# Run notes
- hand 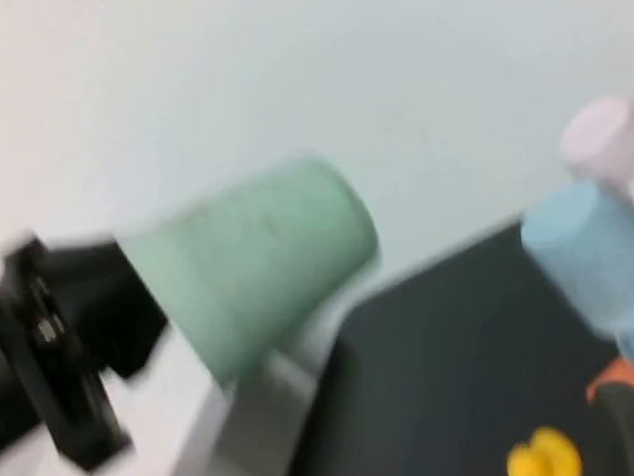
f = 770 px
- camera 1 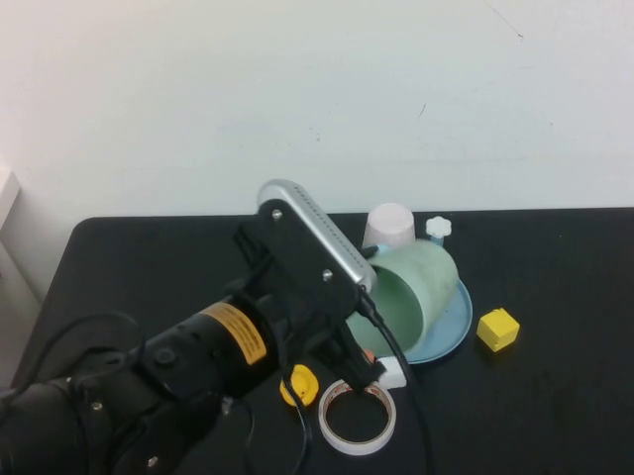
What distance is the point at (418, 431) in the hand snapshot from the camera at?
Its depth is about 566 mm.
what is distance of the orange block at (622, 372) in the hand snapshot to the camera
424 mm, roughly.
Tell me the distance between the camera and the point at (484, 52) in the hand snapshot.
Somewhere near 546 mm.
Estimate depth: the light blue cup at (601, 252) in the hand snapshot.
About 378 mm.
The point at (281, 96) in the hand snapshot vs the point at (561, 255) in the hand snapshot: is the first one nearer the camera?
no
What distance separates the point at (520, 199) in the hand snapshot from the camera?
637 mm, roughly.
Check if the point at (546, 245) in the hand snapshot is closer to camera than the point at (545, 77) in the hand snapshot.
yes
